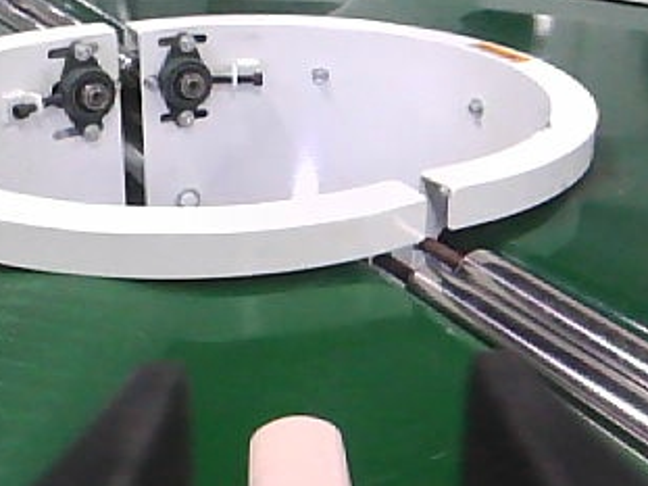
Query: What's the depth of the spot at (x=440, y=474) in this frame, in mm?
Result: ~495 millimetres
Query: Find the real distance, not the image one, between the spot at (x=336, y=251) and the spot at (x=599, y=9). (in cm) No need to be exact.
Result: ~97 centimetres
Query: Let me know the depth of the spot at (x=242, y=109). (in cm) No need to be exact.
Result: ~118 centimetres
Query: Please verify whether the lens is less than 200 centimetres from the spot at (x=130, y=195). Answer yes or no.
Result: Yes
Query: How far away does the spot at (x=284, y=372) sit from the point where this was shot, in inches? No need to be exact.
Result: ~22 inches
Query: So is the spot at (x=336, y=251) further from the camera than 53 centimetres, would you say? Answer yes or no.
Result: Yes
